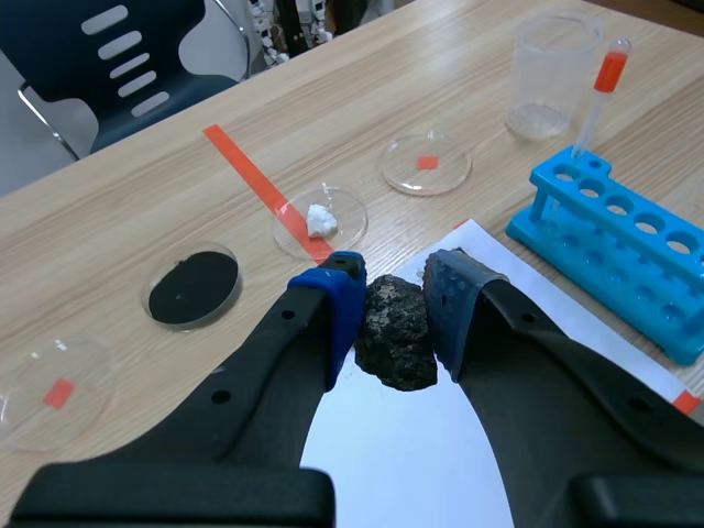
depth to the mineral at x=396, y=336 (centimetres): 13.5
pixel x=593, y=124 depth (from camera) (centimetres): 30.3
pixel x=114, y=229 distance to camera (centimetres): 44.8
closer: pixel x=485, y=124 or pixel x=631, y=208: pixel x=631, y=208
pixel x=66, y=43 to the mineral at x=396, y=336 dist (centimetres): 113.1
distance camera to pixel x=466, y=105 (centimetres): 49.7
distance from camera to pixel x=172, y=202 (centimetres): 46.1
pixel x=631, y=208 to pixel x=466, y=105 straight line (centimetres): 26.1
